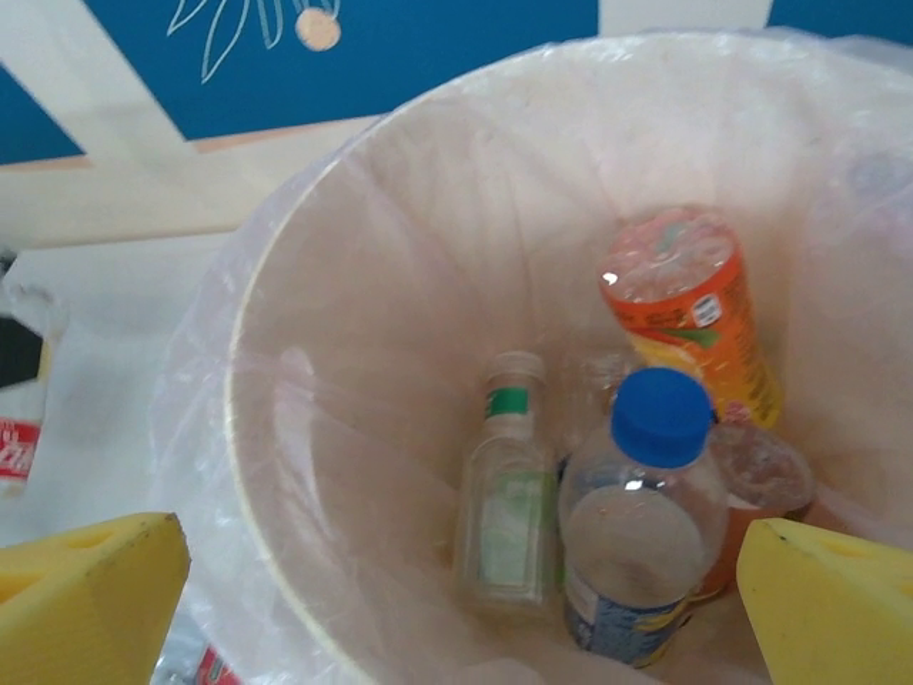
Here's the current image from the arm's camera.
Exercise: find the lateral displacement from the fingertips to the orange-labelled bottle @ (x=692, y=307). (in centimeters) 9.9 centimeters right
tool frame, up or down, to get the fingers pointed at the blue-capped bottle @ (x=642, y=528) down
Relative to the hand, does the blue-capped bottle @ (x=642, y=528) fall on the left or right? right
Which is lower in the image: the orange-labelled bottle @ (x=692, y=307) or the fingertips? the fingertips
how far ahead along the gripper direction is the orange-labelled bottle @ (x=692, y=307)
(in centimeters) ~15.1 centimeters
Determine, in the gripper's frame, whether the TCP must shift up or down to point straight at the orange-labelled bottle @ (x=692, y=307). down
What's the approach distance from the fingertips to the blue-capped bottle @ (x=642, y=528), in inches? ~3.1 inches
